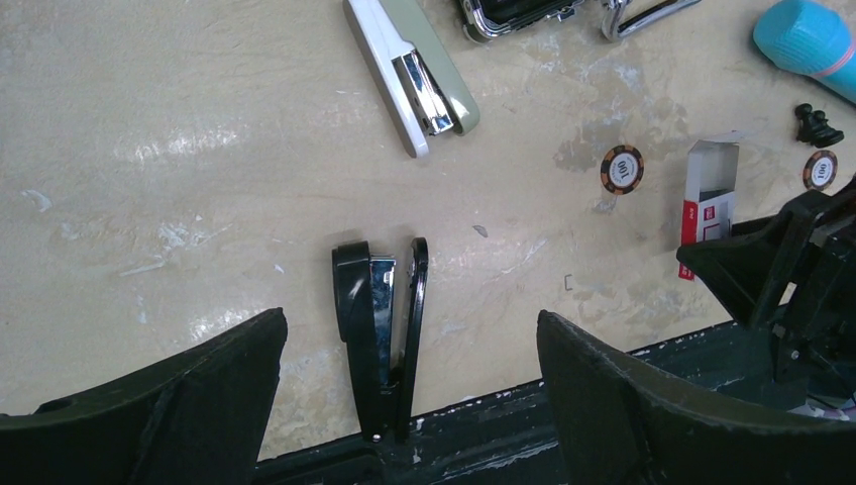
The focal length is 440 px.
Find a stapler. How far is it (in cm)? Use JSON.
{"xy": [426, 95], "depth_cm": 27.1}
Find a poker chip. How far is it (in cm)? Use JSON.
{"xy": [622, 167], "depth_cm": 34.9}
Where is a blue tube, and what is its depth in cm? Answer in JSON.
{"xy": [804, 37], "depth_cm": 32.4}
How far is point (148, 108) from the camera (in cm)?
25.3
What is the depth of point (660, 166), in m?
0.361
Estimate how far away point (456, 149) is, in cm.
31.0
